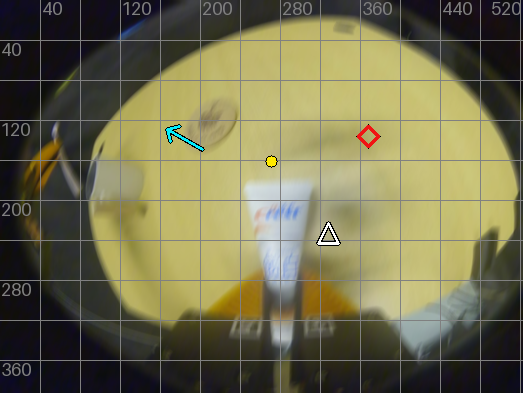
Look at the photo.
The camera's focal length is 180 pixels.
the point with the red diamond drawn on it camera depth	16.3 centimeters
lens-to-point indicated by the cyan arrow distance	28.5 centimeters
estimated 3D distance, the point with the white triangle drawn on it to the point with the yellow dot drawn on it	10.9 centimeters
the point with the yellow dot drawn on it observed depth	20.1 centimeters
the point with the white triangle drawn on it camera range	16.9 centimeters
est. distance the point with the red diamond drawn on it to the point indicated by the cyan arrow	32.6 centimeters
